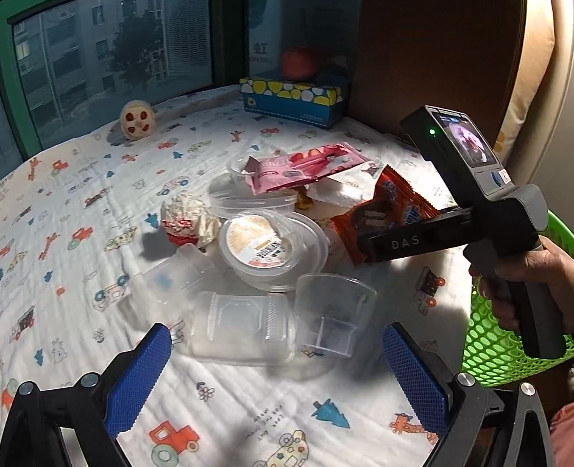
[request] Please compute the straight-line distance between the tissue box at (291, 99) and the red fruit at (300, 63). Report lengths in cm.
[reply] 8.0
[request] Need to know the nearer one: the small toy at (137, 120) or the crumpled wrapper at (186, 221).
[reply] crumpled wrapper
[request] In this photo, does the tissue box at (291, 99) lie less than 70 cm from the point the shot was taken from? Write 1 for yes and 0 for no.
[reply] 1
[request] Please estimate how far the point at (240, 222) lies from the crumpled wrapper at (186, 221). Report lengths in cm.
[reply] 5.5
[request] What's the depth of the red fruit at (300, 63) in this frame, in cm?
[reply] 43.8
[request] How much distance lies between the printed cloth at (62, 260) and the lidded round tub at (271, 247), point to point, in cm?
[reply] 27.3
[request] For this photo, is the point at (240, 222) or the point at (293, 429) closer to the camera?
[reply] point at (293, 429)
